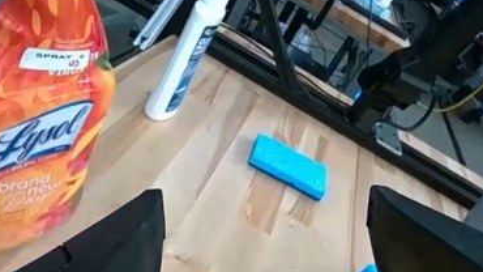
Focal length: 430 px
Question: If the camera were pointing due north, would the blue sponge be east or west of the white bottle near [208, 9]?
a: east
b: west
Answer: a

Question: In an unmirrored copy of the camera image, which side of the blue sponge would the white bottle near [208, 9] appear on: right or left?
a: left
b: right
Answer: a

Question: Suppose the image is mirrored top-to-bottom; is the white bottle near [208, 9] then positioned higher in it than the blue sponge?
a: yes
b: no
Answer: b

